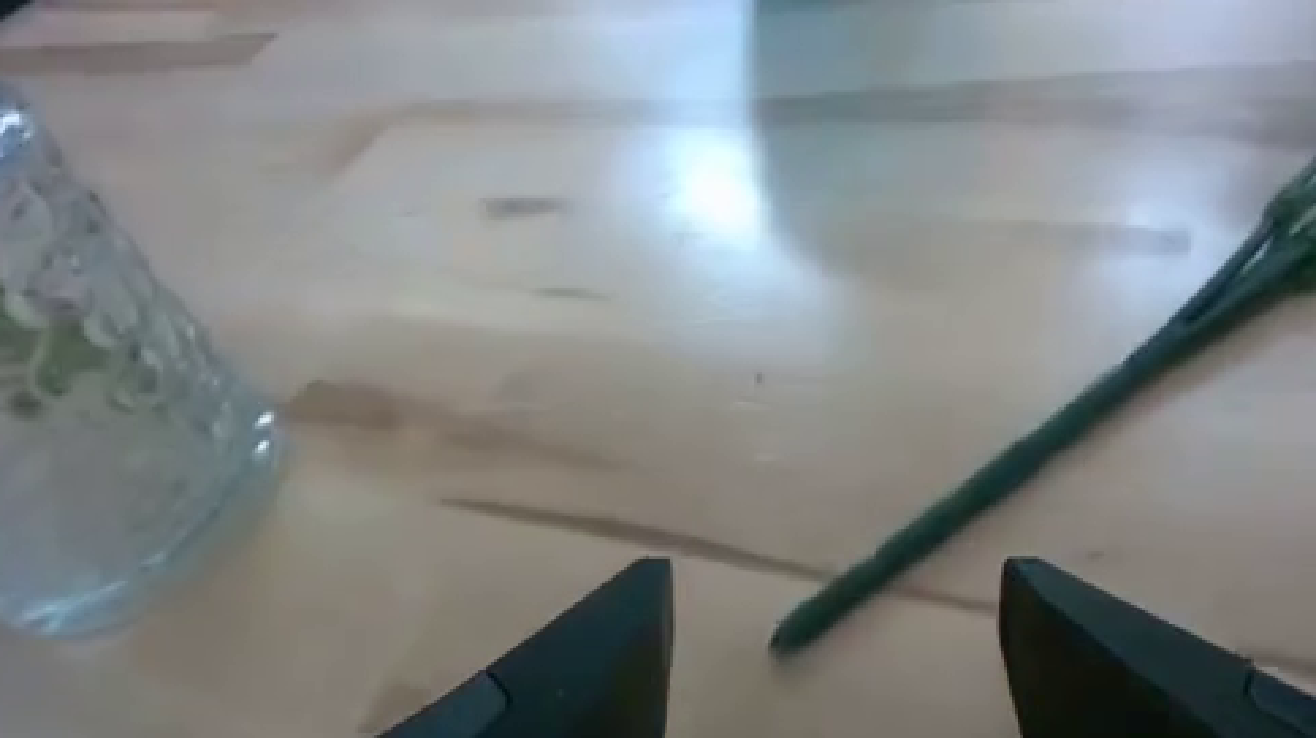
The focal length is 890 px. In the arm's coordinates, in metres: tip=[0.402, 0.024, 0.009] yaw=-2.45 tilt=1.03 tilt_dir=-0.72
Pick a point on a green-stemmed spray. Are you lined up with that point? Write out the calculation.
Green-stemmed spray: at (1130, 381)
Spot straight below the gripper: (888, 677)
Offset right in the picture ≈ 0.044 m
Offset up in the picture ≈ 0.049 m
Picture right, in the arm's axes = (cos(yaw), sin(yaw)) = (cos(-2.45), sin(-2.45)) = (-0.770, -0.638)
Picture up, in the arm's axes = (-sin(yaw), cos(yaw)) = (0.638, -0.770)
Move = offset right · picture right + offset up · picture up = 0.044 · (-0.770, -0.638) + 0.049 · (0.638, -0.770) = (-0.003, -0.066) m
Target = tip + move = (0.402, 0.024) + (-0.003, -0.066) = (0.399, -0.042) m
Distance to move = √((-0.003)² + (-0.066)²) = 0.066 m
Lined up (within 0.02 m)? 0.066 ≥ 0.02, so no
